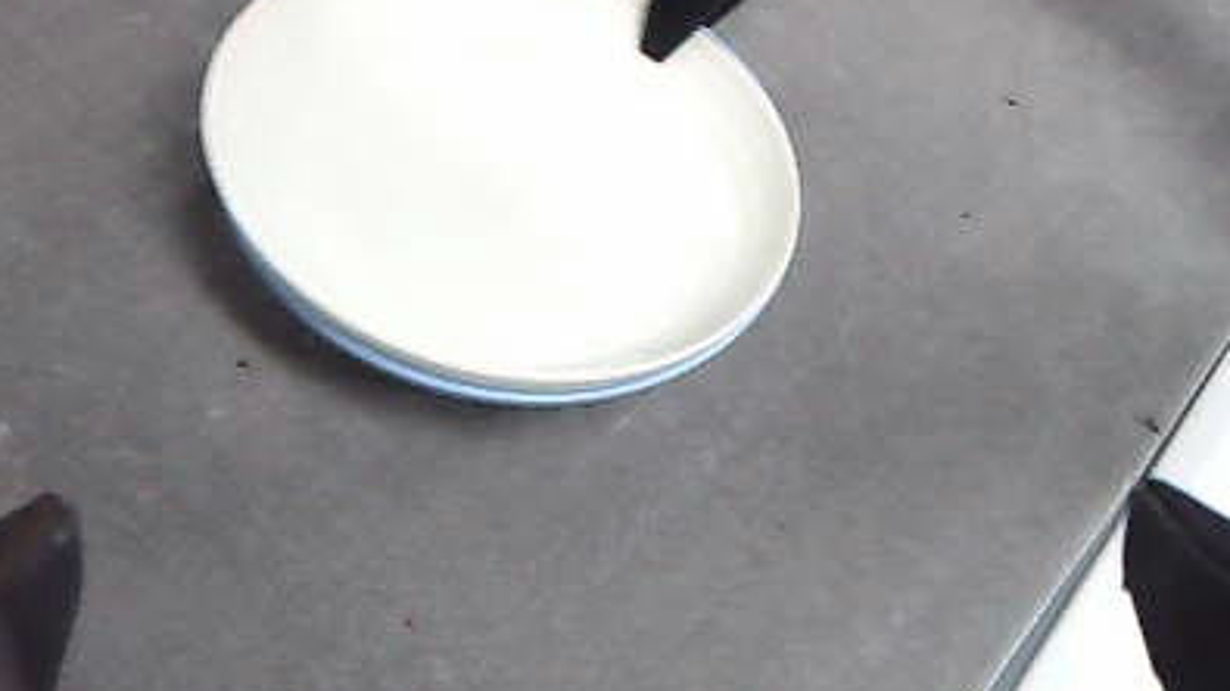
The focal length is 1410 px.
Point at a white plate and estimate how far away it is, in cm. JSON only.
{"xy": [518, 210], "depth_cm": 51.8}
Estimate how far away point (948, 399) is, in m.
0.521
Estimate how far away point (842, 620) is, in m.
0.461
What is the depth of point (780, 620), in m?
0.458
